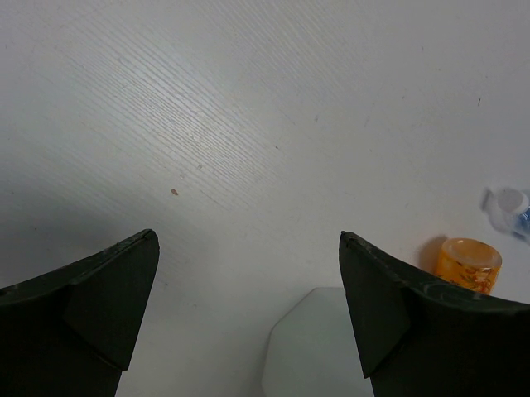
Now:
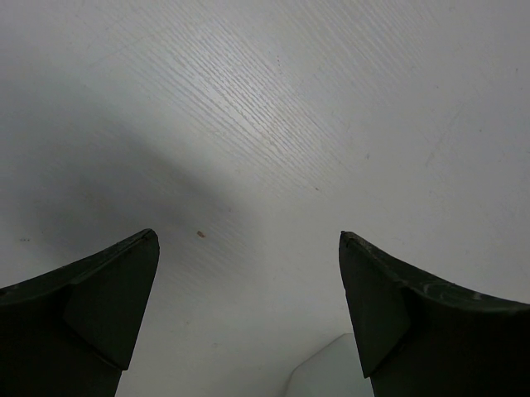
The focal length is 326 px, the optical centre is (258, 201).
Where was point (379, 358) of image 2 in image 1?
on the gripper
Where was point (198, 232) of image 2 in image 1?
[172, 190]
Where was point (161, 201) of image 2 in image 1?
[136, 160]
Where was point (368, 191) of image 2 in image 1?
[320, 150]
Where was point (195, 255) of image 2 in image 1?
[170, 214]
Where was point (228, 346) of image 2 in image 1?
[208, 307]
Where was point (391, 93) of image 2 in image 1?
[329, 63]
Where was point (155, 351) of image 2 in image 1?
hidden
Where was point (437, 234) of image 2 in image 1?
[381, 188]
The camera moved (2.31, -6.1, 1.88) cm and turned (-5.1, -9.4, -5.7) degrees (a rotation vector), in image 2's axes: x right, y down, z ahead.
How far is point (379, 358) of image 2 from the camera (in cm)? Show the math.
Same point in image 1: it moves with the camera, so can't triangulate
Estimated depth: about 9.8 cm
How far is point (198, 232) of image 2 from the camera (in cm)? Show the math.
Same point in image 1: (172, 190)
Lens distortion: small
Without the rotation = (172, 190) rotated by (5.1, 9.4, 5.7) degrees = (230, 156)
Shift in y = 156 - 232 = -76 px
Pixels from centre = 156 - 201 = -45 px
Depth = (focal length * move down - pixels from centre * move ahead) / shift = (326 * (-6.1) - (-45) * 1.88) / (-76) = (-1988.6 - (-84.6)) / (-76) = -1904 / (-76) = 25.1 cm
